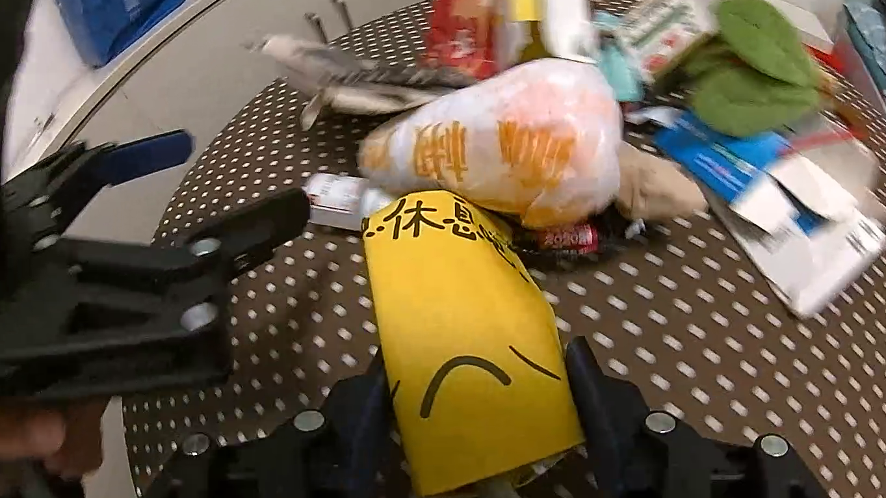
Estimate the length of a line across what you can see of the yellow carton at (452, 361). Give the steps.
Actual span: about 4.8 cm
Edge pixels: (385, 377), (560, 338)
Span in pixels = sqrt((560 - 385)^2 + (377 - 338)^2) = 179 px
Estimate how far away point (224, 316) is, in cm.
7.5
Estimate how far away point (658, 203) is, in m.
0.15
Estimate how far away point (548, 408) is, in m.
0.09
